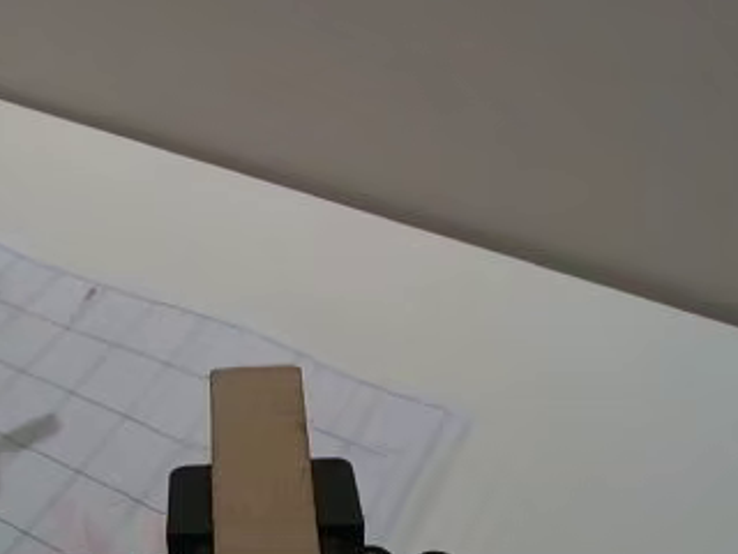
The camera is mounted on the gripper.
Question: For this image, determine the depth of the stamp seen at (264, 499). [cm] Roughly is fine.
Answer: It's about 16cm away.

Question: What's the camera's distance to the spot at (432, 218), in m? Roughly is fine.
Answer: Maybe 0.41m.

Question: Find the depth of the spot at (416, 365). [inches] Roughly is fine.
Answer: I'd say 14in.

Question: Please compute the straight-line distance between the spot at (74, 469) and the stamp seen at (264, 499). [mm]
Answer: Estimated: 174mm.

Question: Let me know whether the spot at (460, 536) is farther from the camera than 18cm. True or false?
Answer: true

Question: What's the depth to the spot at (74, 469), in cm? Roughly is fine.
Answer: Depth: 31cm.

